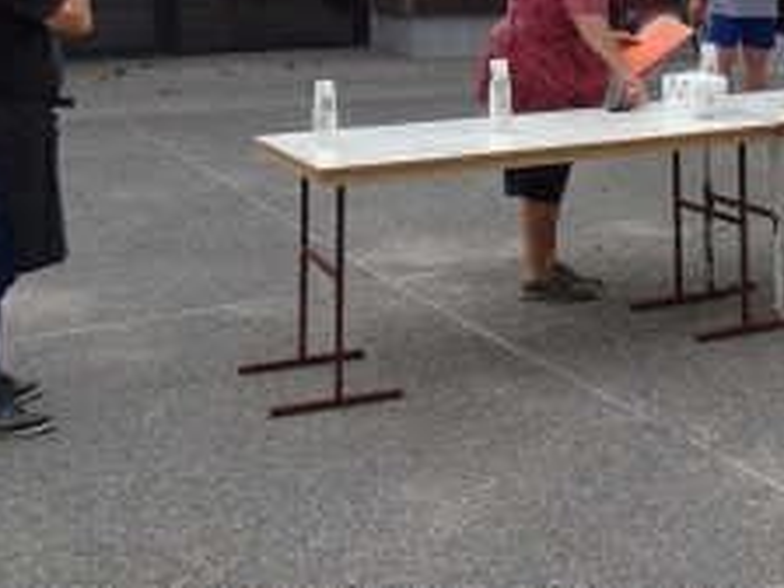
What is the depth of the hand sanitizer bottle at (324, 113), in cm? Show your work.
Endpoints: (325, 79), (324, 146)
Physical size ≈ 22.5 cm
Size in the image = sqrt((325 - 324)^2 + (146 - 79)^2) = 67 px
Focal length ≈ 1790 px
Depth = focal length * physical size / size in the image = 1790 * 22.5 / 67 = 601.1 cm
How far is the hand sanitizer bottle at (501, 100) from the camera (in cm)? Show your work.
Endpoints: (499, 58), (500, 132)
Physical size ≈ 25.8 cm
Size in the image = sqrt((500 - 499)^2 + (132 - 58)^2) = 74 px
Depth = focal length * physical size / size in the image = 1790 * 25.8 / 74 = 624.1 cm
